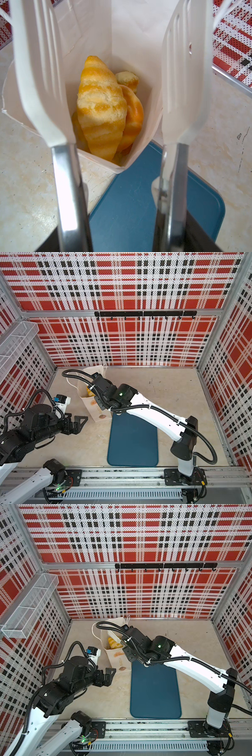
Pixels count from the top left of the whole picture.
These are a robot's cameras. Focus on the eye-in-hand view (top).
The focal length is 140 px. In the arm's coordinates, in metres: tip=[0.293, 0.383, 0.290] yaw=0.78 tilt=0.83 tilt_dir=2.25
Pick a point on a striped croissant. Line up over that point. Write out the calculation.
Striped croissant: pixel (101, 106)
Going straight down, the gripper lands at: (111, 186)
Offset right in the image: about -0.022 m
Offset up in the image: about 0.092 m
Image right, in the arm's axes = (cos(yaw), sin(yaw)) = (cos(0.78), sin(0.78)) = (0.711, 0.703)
Image up, in the arm's axes = (-sin(yaw), cos(yaw)) = (-0.703, 0.711)
Move = offset right * image right + offset up * image up = -0.022 * (0.711, 0.703) + 0.092 * (-0.703, 0.711) = (-0.080, 0.050) m
Target = tip + move = (0.293, 0.383) + (-0.080, 0.050) = (0.213, 0.433) m
Length of the move = sqrt((-0.080)^2 + 0.050^2) = 0.094 m
Lined up before moving (within 0.02 m)? 0.094 >= 0.02, so no
